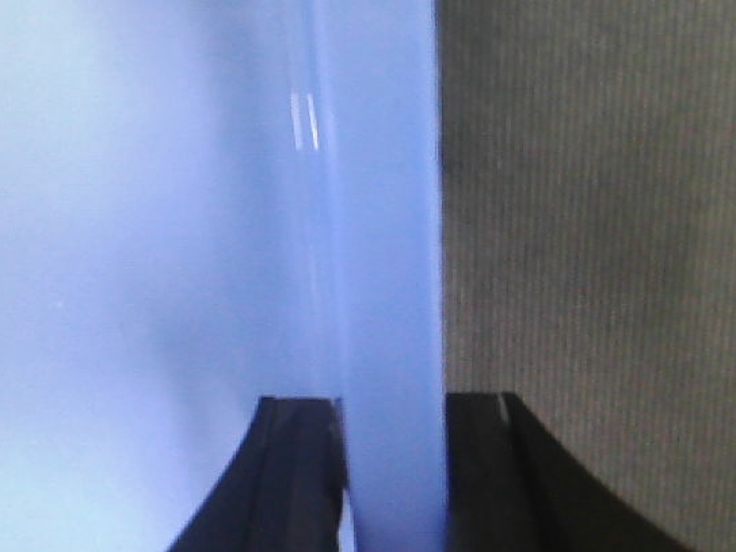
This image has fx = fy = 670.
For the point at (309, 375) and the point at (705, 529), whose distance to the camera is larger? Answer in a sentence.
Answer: Of the point at (309, 375) and the point at (705, 529), the one with the larger depth is the point at (705, 529).
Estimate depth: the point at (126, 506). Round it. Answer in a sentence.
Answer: The camera's distance to the point at (126, 506) comes out to 16 cm.
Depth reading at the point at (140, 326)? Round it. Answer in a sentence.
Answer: Looking through the camera, the point at (140, 326) is about 16 cm away.
